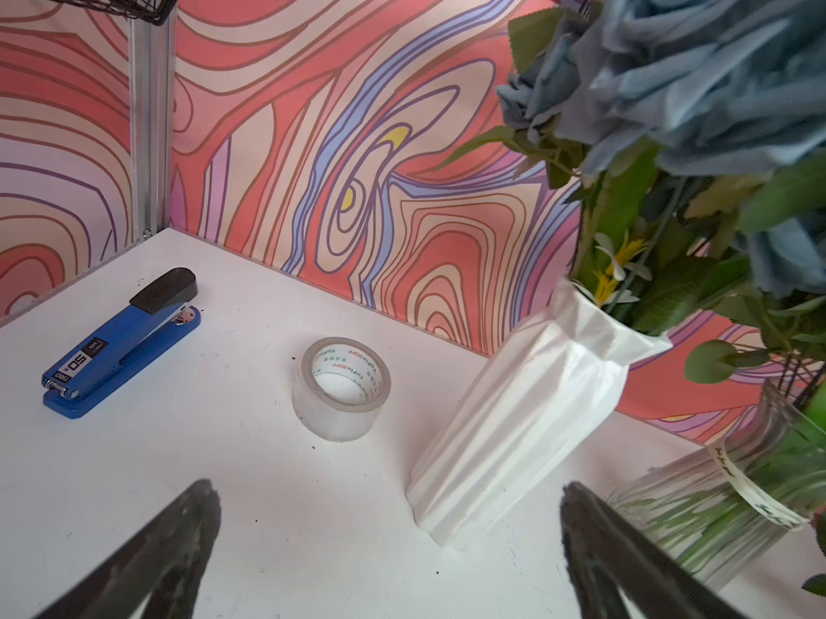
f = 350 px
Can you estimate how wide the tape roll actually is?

88 mm

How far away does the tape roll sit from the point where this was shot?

405 mm

